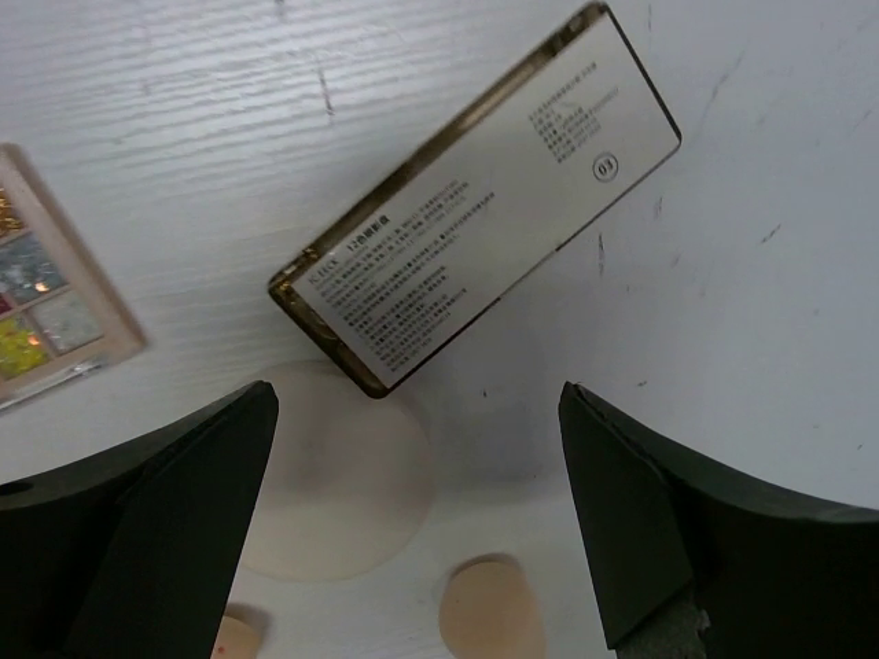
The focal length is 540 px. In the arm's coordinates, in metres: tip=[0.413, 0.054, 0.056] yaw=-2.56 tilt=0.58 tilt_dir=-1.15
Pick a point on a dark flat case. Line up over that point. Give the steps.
Dark flat case: pixel (474, 268)
Where the gripper would land: (412, 365)
Gap right in the picture ≈ 0.019 m
Gap up in the picture ≈ 0.031 m
Picture right, in the arm's axes = (cos(yaw), sin(yaw)) = (cos(-2.56), sin(-2.56)) = (-0.836, -0.549)
Picture up, in the arm's axes = (-sin(yaw), cos(yaw)) = (0.549, -0.836)
Move = gap right · picture right + gap up · picture up = 0.019 · (-0.836, -0.549) + 0.031 · (0.549, -0.836) = (0.001, -0.036) m
Goal = tip + move = (0.413, 0.054) + (0.001, -0.036) = (0.414, 0.018) m
Length of the move = √(0.001² + (-0.036)²) = 0.036 m
Lined up to begin with (within 0.02 m)? 0.036 ≥ 0.02, so no
